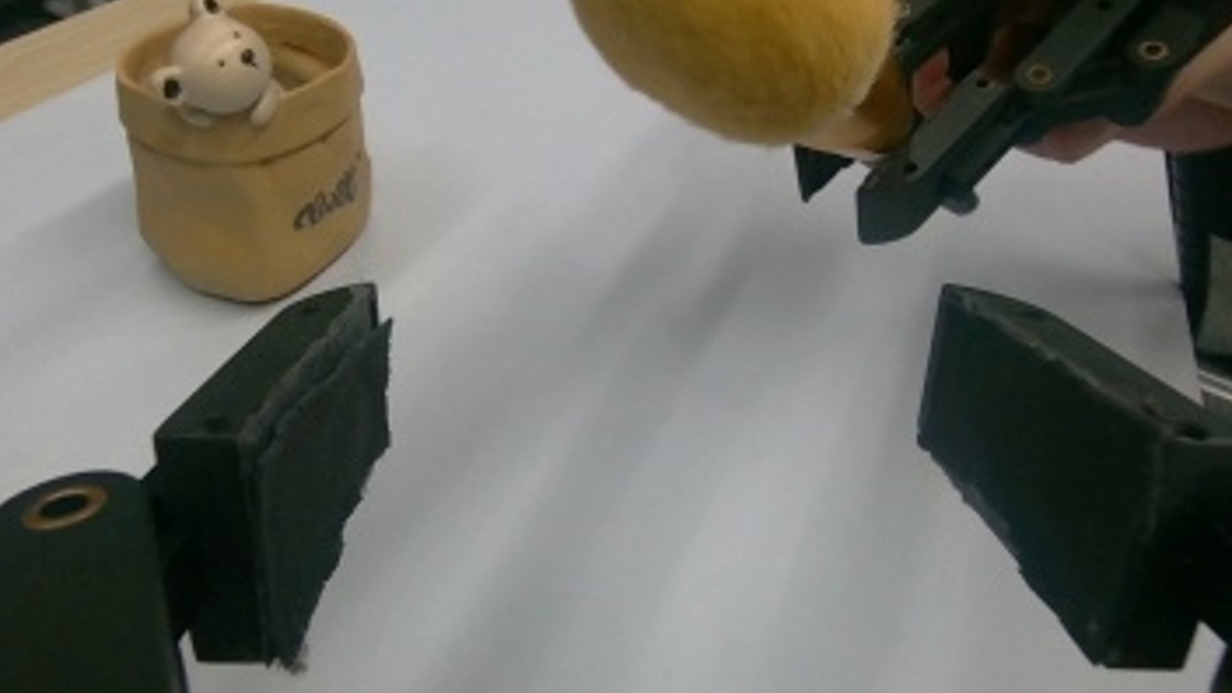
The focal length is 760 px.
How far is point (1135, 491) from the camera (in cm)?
6.7
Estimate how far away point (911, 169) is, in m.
0.163
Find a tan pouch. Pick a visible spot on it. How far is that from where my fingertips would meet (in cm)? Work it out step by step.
Where the fingertips would meet: pixel (652, 334), depth ≈ 11.4 cm
Tan pouch: pixel (250, 190), depth ≈ 24.3 cm
Forward = object depth − fingertip depth = 24.3 − 11.4 = 12.9 cm
Right of the fingertips ≈ -11.8 cm
Down from the fingertips ≈ -3.7 cm
Total distance = √(forward² + right² + down²) = √(12.9² + (-11.8)² + (-3.7)²) = 17.9 cm
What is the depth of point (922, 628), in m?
0.221
